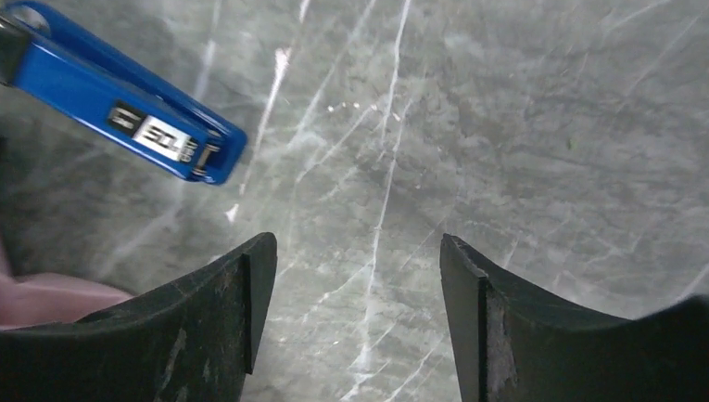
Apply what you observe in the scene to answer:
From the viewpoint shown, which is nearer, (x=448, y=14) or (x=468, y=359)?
(x=468, y=359)

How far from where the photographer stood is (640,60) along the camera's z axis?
0.18 metres

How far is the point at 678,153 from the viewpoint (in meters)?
0.18

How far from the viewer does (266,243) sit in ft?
0.46

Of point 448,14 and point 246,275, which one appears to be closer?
point 246,275

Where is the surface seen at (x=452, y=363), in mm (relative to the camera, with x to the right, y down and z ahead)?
(50, 82, 202)

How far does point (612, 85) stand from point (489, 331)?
0.15 meters

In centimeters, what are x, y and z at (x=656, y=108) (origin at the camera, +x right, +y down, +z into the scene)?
(13.9, -4.3, 17.6)

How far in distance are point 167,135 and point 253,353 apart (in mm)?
106

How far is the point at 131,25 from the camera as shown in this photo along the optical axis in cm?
21.8

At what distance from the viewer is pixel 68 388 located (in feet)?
0.18

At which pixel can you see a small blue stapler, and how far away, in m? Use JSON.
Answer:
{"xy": [131, 110], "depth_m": 0.177}

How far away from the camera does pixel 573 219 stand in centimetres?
18.7

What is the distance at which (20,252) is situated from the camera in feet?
0.79

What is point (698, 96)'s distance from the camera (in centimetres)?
17.3

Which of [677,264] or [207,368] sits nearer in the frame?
[207,368]

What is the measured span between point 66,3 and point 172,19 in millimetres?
64

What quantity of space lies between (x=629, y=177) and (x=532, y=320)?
156 millimetres
